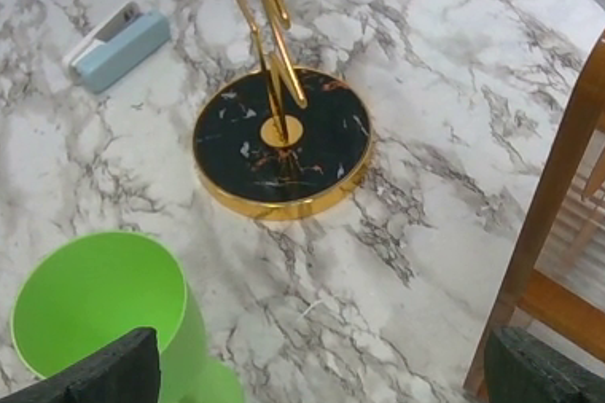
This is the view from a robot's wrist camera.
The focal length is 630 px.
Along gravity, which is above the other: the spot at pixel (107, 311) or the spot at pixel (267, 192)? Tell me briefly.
It's the spot at pixel (107, 311).
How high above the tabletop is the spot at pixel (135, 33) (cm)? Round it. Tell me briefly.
Its height is 3cm.
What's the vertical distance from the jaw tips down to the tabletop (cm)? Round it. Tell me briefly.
I'd estimate 29cm.
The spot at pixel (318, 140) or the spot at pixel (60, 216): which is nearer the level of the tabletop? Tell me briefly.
The spot at pixel (60, 216) is lower.
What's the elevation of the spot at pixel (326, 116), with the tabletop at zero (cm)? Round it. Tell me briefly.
Its height is 2cm.
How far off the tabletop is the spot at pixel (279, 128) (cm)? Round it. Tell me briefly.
Its height is 3cm.
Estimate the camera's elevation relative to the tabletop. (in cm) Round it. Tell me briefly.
It's 43cm up.
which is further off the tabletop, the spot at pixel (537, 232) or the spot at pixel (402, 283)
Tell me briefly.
It's the spot at pixel (537, 232).
